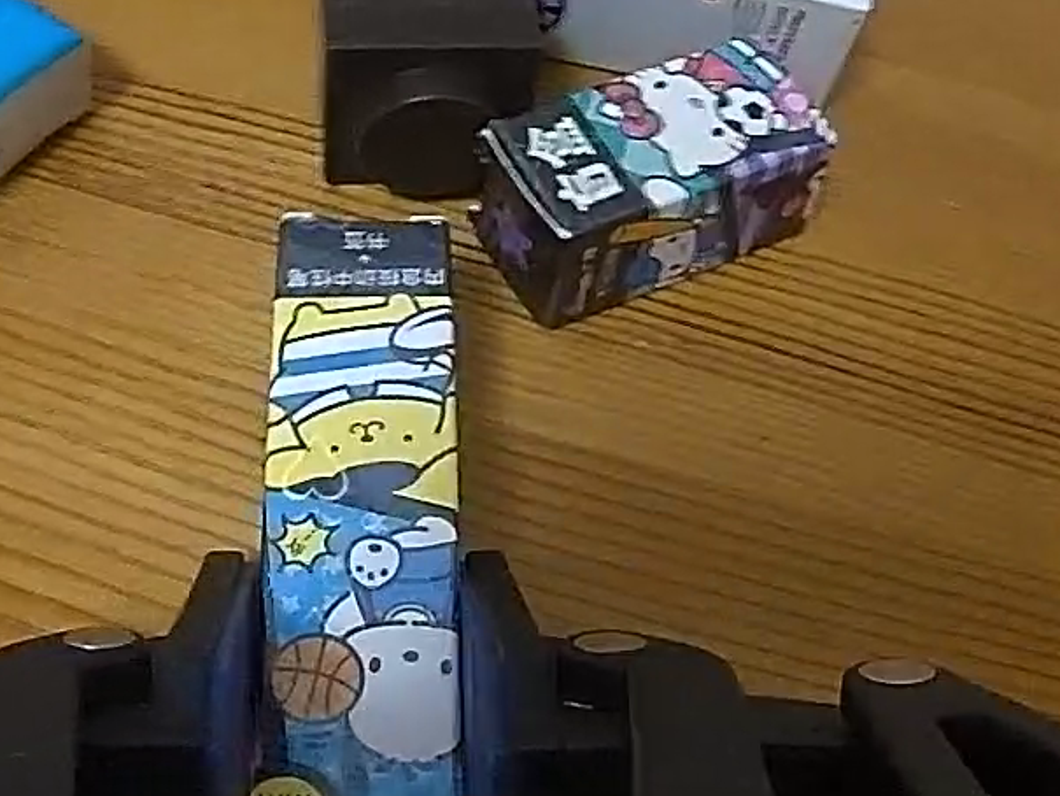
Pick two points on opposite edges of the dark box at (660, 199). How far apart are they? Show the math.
Physical span ~ 3.2 cm
Endpoints: (615, 80), (689, 273)
Apparent span = sqrt((689 - 615)**2 + (273 - 80)**2) = 207 px
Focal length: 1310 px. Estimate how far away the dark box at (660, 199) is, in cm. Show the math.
Depth = focal length * physical span / apparent span = 1310 * 3.2 / 207 = 20.3 cm
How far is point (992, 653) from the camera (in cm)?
17.1
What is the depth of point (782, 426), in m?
0.191
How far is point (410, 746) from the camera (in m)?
0.124
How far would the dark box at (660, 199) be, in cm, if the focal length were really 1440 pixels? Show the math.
Depth = focal length * physical span / apparent span = 1440 * 3.2 / 207 = 22.3 cm
